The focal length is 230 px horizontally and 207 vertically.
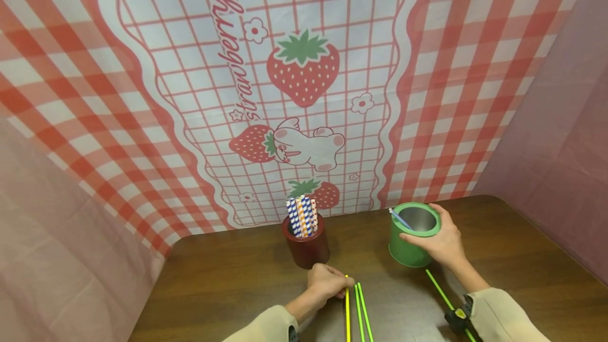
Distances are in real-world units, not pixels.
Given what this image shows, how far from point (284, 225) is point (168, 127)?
343mm

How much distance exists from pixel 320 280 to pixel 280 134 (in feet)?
1.117

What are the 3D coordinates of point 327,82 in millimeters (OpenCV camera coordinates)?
(53, -177, 418)

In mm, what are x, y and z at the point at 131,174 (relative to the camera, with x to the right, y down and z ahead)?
(-403, 11, 554)

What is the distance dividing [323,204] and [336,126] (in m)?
0.283

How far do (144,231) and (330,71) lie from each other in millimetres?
636

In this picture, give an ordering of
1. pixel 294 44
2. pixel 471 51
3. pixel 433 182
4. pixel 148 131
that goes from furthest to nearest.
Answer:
pixel 148 131
pixel 433 182
pixel 471 51
pixel 294 44

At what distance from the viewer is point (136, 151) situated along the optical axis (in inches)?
20.18

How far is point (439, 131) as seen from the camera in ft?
1.742

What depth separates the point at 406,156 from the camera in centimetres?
57.0

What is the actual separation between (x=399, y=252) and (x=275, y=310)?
0.321 metres

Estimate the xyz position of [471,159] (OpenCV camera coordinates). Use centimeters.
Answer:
(44.8, -3.2, 59.7)

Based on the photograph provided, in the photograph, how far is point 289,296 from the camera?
543 mm

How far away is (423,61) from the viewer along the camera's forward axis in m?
0.415

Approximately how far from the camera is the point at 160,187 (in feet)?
1.933

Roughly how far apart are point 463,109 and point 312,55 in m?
0.363

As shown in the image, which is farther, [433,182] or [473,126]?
[433,182]

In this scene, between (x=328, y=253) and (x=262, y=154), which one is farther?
(x=328, y=253)

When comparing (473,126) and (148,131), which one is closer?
(473,126)

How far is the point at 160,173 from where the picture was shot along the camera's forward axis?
55.7 cm

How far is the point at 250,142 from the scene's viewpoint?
50.6 cm

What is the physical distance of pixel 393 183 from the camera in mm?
635

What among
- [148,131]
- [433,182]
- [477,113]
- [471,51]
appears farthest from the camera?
[148,131]
